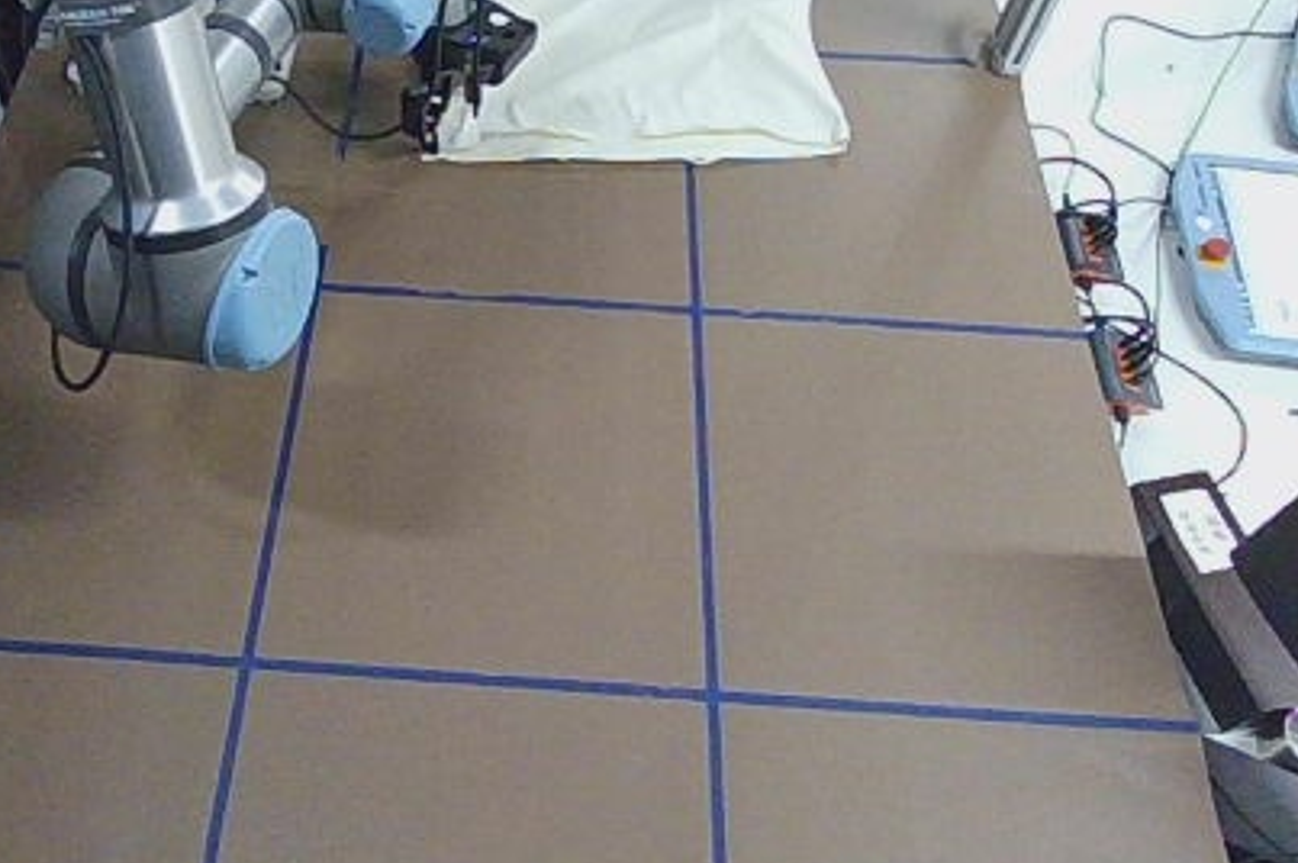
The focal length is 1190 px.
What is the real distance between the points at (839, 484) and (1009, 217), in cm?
41.0
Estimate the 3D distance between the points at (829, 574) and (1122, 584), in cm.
25.9
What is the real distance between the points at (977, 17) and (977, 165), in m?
0.254
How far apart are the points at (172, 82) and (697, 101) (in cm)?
80.5
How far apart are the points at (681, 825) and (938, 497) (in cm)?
39.6
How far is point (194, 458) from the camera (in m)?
1.132
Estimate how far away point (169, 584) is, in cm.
106.1
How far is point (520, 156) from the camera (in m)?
1.352
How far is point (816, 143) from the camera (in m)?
1.362
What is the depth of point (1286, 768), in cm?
103.1
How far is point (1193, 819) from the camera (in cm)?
95.0
